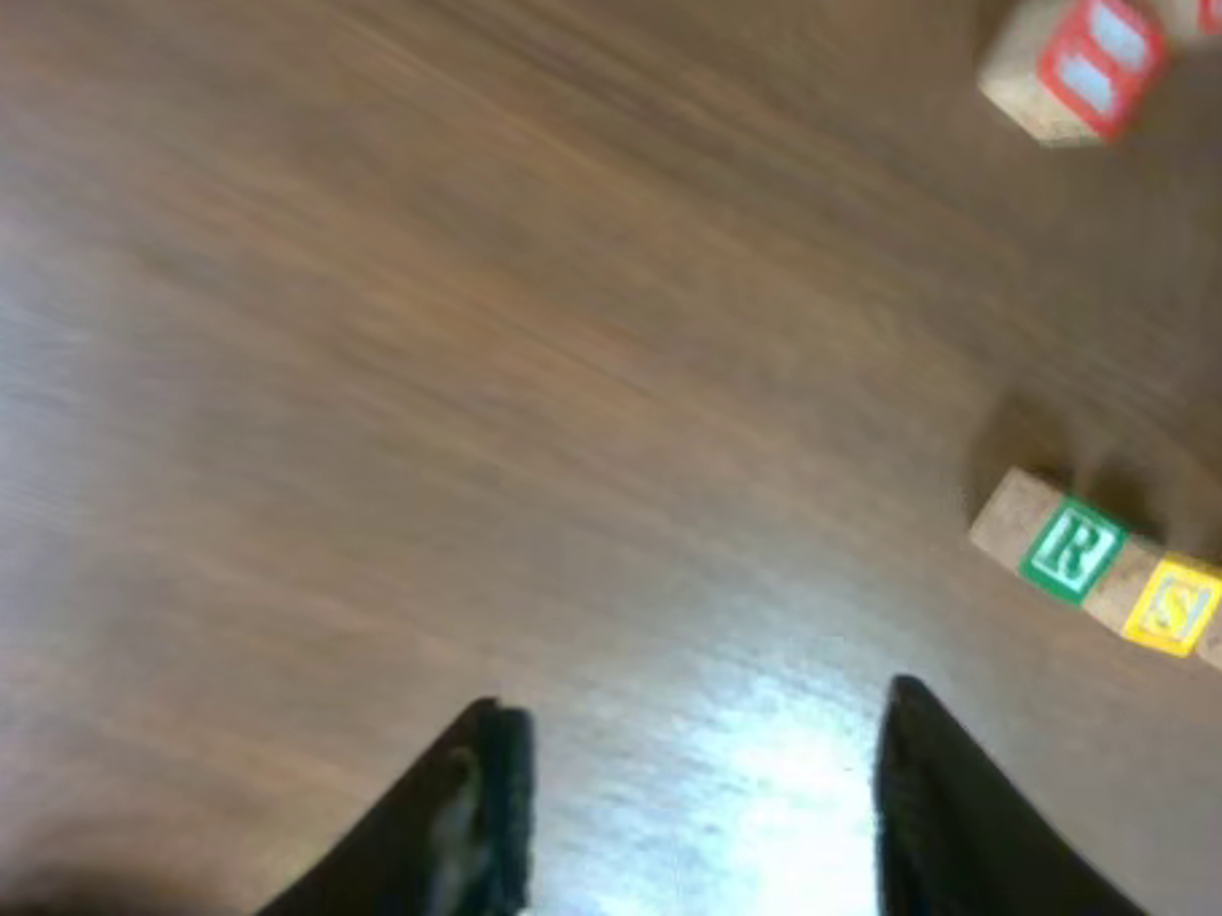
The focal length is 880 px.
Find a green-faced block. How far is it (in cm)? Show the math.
Pixel: (1081, 541)
Endpoints: (1048, 589), (1098, 513)
Apparent span = sqrt((1098 - 1048)^2 + (589 - 513)^2) = 91 px
Physical span ≈ 3.0 cm
Distance from the camera = focal length * physical span / apparent span = 880 * 3.0 / 91 = 29.0 cm
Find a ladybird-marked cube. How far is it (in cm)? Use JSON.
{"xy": [1075, 60], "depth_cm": 23.8}
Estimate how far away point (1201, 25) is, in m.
0.242
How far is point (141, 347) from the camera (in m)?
0.245
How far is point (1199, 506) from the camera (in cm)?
32.3
